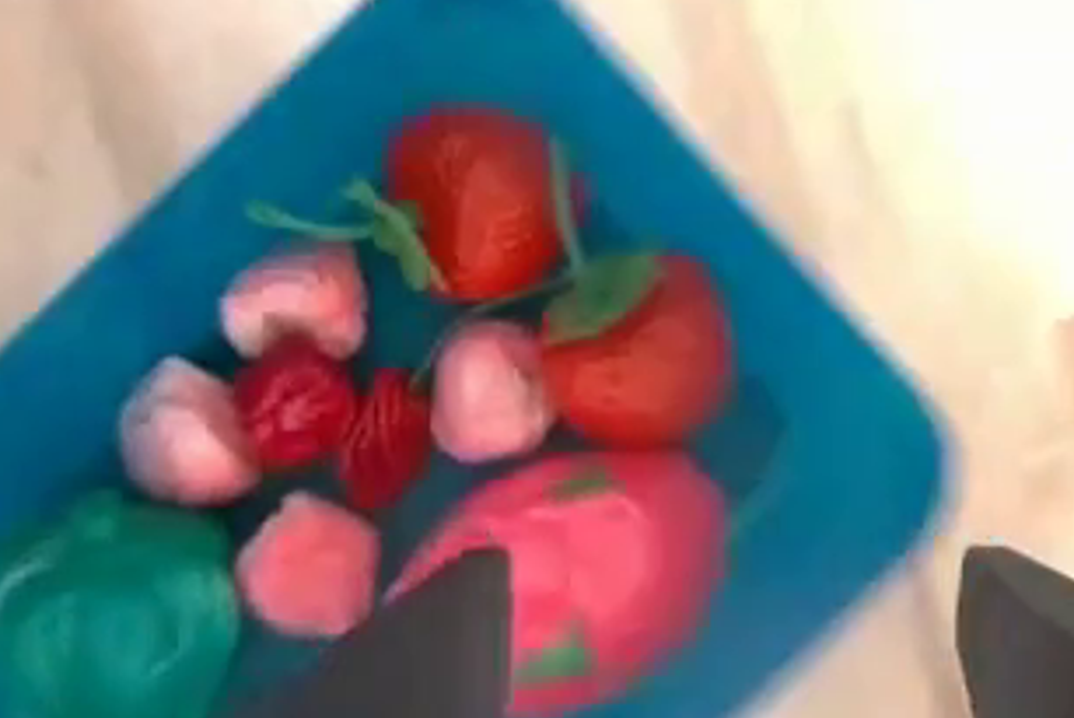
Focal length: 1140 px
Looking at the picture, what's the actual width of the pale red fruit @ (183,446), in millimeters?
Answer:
21 millimeters
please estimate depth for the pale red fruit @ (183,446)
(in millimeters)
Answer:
204 millimeters
